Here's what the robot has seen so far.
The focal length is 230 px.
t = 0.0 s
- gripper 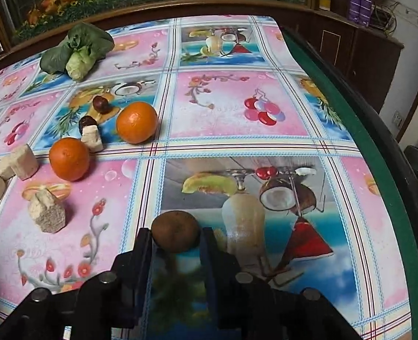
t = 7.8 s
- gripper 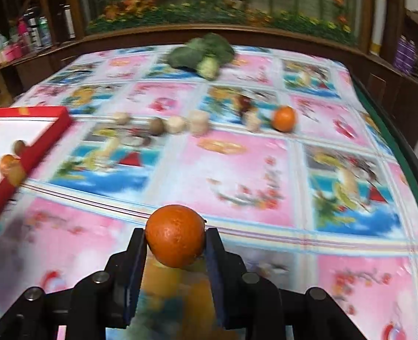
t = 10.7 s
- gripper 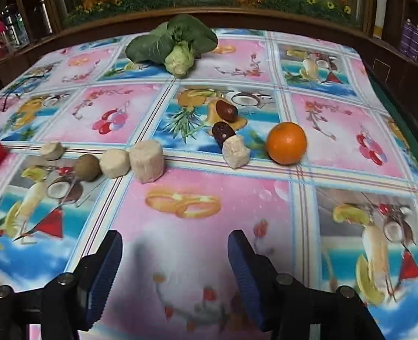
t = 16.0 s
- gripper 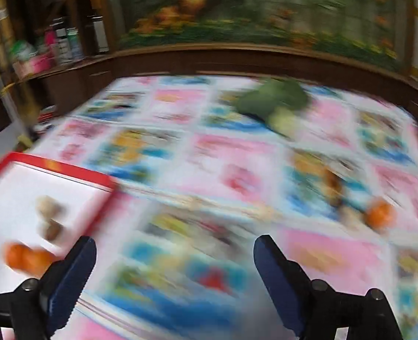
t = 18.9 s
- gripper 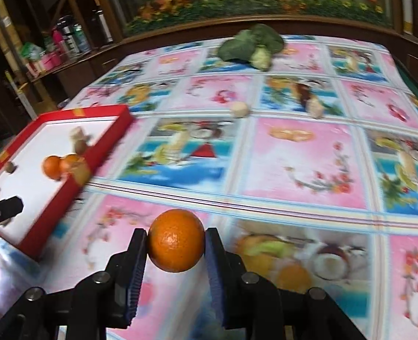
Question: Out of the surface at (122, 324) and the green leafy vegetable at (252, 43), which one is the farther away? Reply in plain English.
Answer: Of the surface at (122, 324) and the green leafy vegetable at (252, 43), the one with the larger depth is the green leafy vegetable at (252, 43).

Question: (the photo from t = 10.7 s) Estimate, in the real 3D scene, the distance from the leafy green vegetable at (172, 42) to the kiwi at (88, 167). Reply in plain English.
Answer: The kiwi at (88, 167) lies at a distance from the leafy green vegetable at (172, 42) of about 8.3 in.

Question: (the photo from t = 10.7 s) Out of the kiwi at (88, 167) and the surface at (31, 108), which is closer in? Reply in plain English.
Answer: Looking at the kiwi at (88, 167) and the surface at (31, 108), the camera sits closer to the kiwi at (88, 167).

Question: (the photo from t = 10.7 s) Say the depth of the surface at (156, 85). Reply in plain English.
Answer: The surface at (156, 85) is at a depth of 11.0 in.

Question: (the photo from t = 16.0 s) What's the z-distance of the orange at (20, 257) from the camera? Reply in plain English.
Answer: Seen from the camera, the orange at (20, 257) lies at a depth of 6.1 in.

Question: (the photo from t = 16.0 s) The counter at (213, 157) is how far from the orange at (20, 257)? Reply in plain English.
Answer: A string stretched from the orange at (20, 257) to the counter at (213, 157) would measure 10.5 in.

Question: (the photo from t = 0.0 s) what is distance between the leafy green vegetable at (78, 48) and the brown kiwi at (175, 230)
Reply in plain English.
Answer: distance from the leafy green vegetable at (78, 48) to the brown kiwi at (175, 230) is roughly 12.5 in

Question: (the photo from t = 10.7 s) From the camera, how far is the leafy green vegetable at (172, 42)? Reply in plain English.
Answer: From the lens, the leafy green vegetable at (172, 42) is about 10.7 in away.

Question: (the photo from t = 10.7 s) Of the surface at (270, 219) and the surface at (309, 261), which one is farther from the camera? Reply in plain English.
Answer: Of the surface at (309, 261) and the surface at (270, 219), the more remote from the camera is the surface at (270, 219).

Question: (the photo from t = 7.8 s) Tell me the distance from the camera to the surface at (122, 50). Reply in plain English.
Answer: Seen from the camera, the surface at (122, 50) lies at a depth of 21.2 in.

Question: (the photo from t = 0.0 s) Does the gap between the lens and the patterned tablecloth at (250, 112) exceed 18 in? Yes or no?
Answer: no

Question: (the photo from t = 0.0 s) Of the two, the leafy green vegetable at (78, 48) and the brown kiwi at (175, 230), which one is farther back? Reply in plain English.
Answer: Ranking the leafy green vegetable at (78, 48) and the brown kiwi at (175, 230) by depth, the farther comes out as the leafy green vegetable.

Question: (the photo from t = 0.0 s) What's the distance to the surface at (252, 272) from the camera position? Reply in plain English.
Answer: The distance from the camera to the surface at (252, 272) is 4.5 in.

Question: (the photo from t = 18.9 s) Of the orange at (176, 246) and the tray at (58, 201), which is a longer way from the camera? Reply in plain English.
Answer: In terms of distance to the camera, between the orange at (176, 246) and the tray at (58, 201) the larger belongs to the tray.

